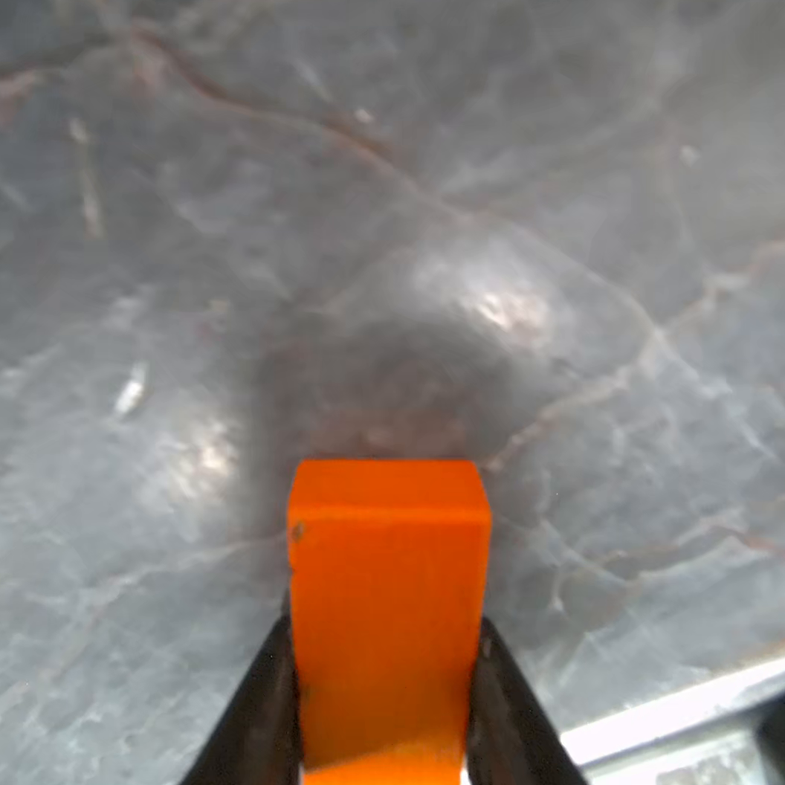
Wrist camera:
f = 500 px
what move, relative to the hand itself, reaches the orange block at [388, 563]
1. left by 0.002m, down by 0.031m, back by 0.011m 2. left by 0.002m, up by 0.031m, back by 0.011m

2

